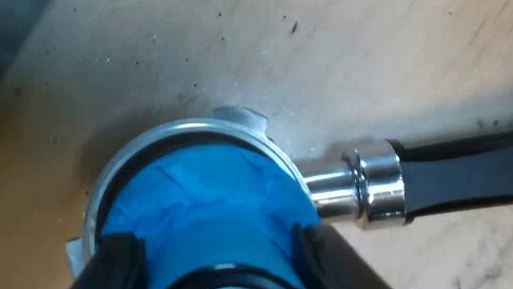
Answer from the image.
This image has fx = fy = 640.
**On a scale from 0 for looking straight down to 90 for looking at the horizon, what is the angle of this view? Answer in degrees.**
12

